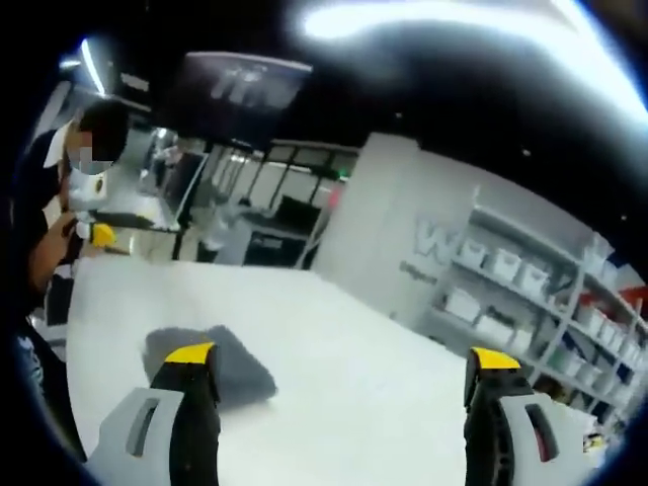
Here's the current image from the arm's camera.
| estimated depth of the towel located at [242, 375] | 0.27 m. |
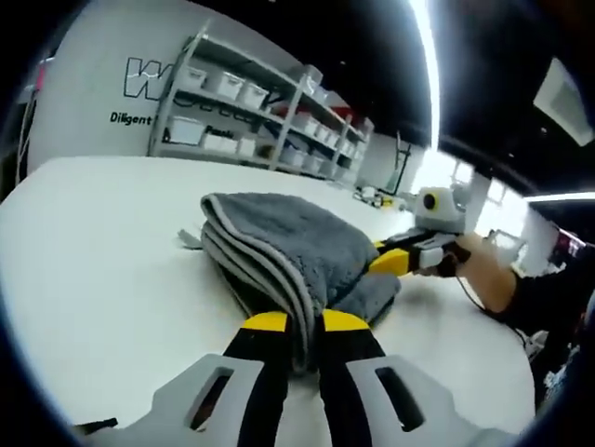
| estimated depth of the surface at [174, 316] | 0.11 m. |
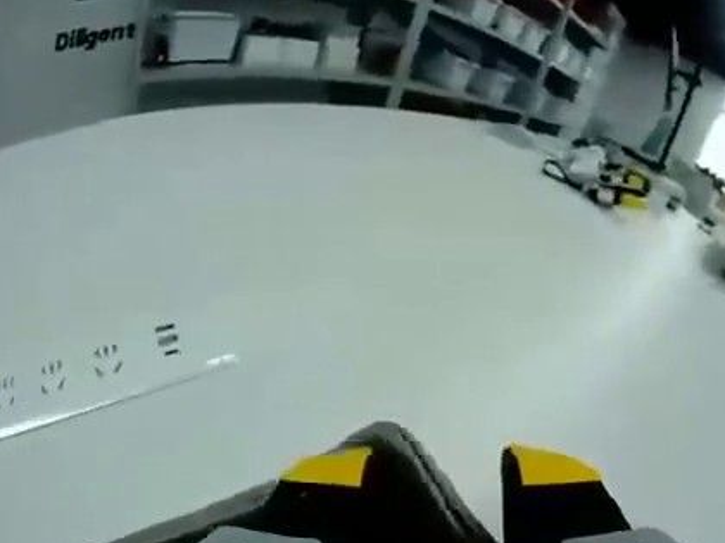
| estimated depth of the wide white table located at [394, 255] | 0.32 m. |
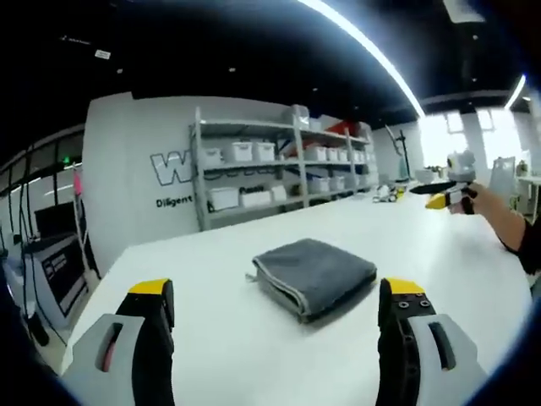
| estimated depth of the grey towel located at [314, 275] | 0.25 m. |
